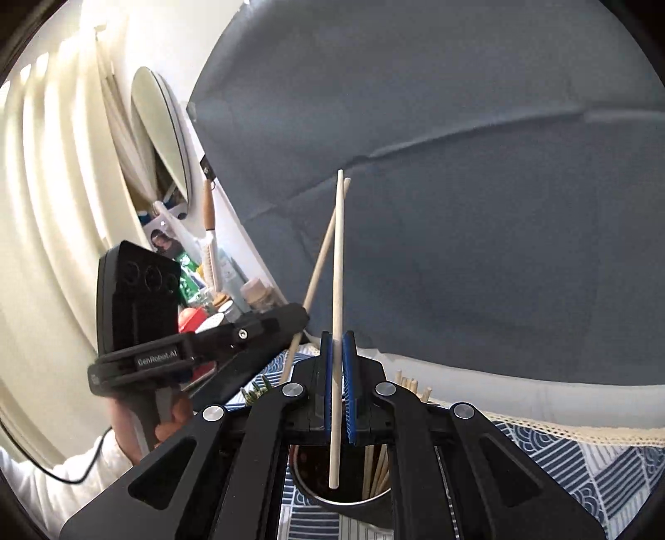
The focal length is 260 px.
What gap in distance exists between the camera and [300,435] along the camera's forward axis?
6.7 cm

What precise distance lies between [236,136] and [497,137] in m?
0.380

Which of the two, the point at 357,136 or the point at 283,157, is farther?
the point at 283,157

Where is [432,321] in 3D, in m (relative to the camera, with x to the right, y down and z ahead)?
(0.132, 0.059, 0.315)

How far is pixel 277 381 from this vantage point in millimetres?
510

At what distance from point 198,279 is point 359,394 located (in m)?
0.899

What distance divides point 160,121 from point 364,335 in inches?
46.15

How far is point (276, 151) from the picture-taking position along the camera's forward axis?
32.0 centimetres

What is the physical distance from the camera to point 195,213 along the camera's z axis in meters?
0.682

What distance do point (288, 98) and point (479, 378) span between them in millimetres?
454

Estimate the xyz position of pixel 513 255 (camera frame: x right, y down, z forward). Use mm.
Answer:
(167, -19, 191)

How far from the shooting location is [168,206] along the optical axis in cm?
107.3

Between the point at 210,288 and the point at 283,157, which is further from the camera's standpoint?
the point at 210,288

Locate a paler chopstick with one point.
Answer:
(339, 270)

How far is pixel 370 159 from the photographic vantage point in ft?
0.779

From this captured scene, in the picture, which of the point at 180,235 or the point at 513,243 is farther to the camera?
the point at 180,235

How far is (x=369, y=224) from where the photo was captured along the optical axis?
0.292 m

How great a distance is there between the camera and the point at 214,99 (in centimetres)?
33.6
